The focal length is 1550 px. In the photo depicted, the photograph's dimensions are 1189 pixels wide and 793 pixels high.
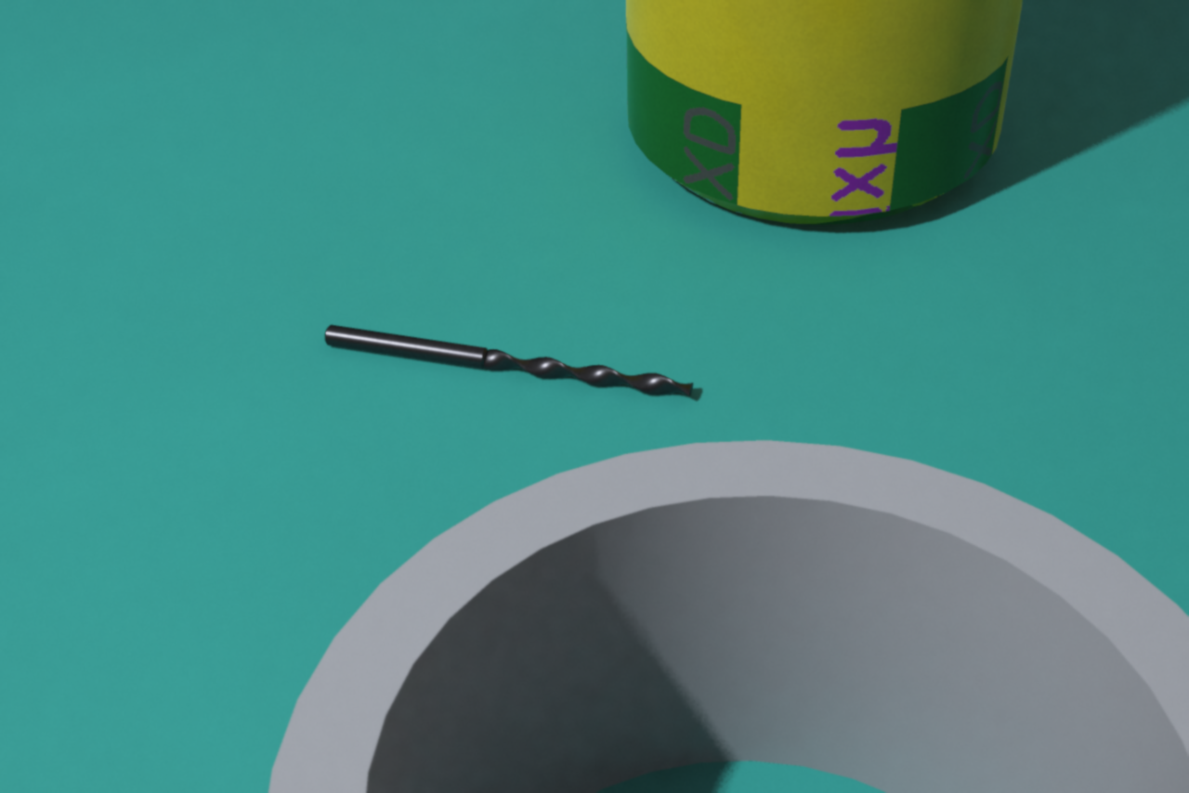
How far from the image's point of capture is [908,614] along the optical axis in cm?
17.6

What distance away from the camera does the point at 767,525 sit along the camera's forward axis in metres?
0.173

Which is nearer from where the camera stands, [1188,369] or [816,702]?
[816,702]

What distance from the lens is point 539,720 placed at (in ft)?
0.597

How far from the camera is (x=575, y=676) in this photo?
18.2 cm

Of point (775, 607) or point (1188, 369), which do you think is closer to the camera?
point (775, 607)

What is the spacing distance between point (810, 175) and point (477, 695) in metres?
0.142

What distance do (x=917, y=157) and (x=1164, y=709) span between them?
15.2 cm

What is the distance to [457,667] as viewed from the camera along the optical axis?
0.163m

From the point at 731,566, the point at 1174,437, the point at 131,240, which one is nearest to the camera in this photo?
the point at 731,566

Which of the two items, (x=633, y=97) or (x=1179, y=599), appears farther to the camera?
(x=633, y=97)

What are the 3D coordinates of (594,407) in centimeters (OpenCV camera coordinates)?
(0.0, 0.2, 25.5)

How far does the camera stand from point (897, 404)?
25.4 centimetres

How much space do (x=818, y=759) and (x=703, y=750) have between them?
0.015 metres

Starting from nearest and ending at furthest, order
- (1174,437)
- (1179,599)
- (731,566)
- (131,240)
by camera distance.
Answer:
(731,566) < (1179,599) < (1174,437) < (131,240)

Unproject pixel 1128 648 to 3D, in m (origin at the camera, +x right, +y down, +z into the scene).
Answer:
(0.053, 0.025, 0.153)

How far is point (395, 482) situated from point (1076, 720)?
0.116 meters

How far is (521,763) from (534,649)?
1.8 cm

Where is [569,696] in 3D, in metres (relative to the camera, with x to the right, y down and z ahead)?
(-0.003, 0.036, 0.183)

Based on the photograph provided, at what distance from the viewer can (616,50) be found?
348 millimetres

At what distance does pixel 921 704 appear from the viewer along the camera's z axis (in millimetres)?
184

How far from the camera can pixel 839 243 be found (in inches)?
11.37

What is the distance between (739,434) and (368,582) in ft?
0.211
